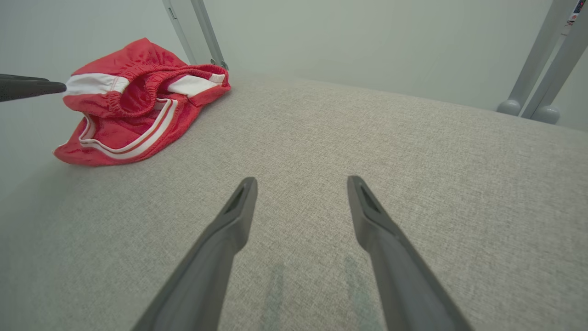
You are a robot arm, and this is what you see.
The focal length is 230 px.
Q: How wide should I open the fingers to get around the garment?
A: It measures about 22.6 centimeters.
